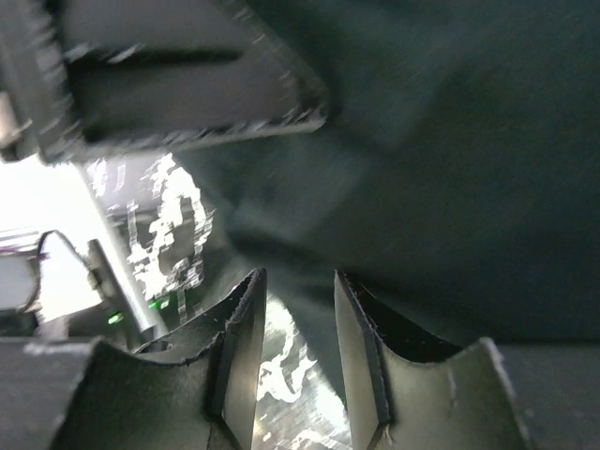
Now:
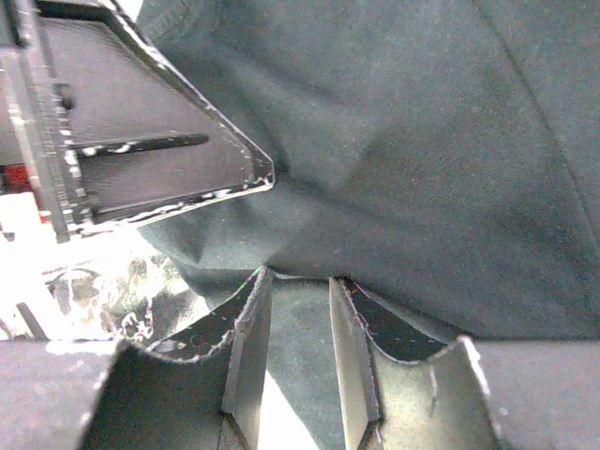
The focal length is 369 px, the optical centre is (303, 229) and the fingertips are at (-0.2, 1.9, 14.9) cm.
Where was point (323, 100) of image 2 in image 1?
[392, 10]
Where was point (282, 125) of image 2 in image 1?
[335, 46]
